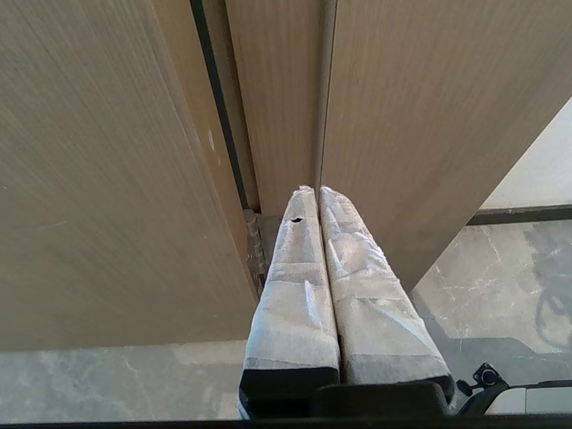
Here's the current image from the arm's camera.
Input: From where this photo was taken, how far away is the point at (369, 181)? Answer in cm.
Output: 35.5
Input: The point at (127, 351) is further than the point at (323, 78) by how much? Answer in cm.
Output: 42.1
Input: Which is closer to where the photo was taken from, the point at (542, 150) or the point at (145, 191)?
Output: point at (145, 191)
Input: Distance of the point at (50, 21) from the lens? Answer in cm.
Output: 14.7
